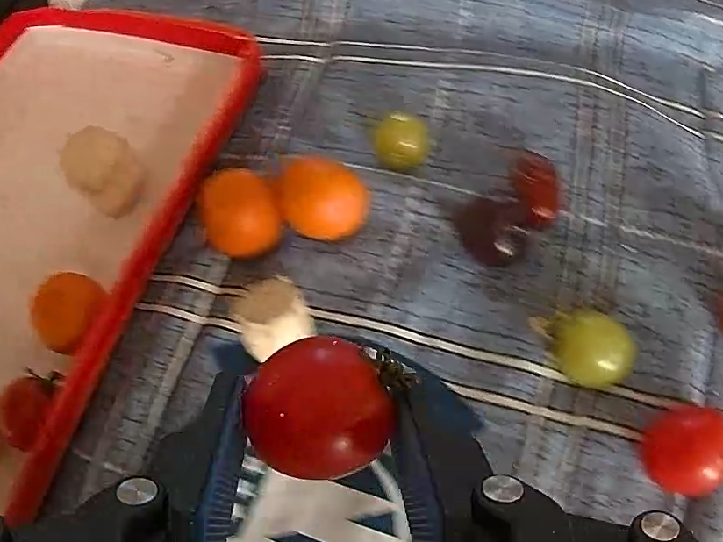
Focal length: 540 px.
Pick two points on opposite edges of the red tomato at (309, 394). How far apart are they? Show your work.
Real span ≈ 3.0 cm
Edge pixels: (286, 345), (346, 474)
Span in pixels = sqrt((346 - 286)^2 + (474 - 345)^2) = 142 px
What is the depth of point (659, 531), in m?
0.062
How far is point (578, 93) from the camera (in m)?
0.224
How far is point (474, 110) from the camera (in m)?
0.240
